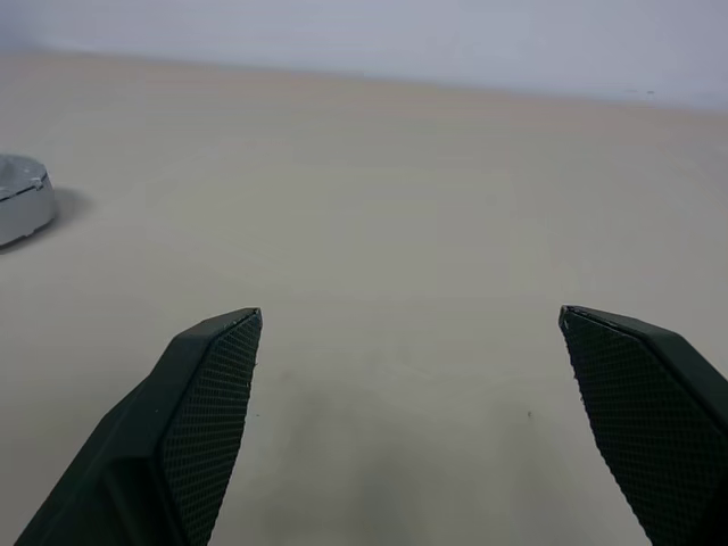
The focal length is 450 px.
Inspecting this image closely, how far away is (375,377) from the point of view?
16.6cm

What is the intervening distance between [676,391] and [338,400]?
106mm

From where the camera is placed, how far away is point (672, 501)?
0.067m

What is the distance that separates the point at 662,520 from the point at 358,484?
0.080 metres

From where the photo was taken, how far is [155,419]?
6.1cm

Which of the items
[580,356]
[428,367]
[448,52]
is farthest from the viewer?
[448,52]

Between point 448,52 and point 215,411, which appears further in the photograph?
point 448,52

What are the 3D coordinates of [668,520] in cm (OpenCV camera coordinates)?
(4.7, 3.8, 6.8)

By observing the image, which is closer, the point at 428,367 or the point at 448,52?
the point at 428,367

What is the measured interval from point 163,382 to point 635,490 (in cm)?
8.0

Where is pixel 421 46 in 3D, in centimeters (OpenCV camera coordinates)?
(7.6, -27.6, 54.2)

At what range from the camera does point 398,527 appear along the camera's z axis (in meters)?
0.121

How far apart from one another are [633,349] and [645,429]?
1.3cm

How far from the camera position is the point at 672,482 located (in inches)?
2.62

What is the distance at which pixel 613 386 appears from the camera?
0.083 metres

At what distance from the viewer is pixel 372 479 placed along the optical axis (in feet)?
0.431

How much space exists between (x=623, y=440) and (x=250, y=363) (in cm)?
7.4

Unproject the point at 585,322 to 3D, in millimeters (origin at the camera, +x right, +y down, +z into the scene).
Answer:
(47, 10, 93)

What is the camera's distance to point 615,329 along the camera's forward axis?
8.3cm

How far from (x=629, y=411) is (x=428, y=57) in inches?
21.82

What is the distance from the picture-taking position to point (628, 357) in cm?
7.8

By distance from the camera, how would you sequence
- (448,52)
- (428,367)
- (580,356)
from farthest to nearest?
(448,52) > (428,367) > (580,356)
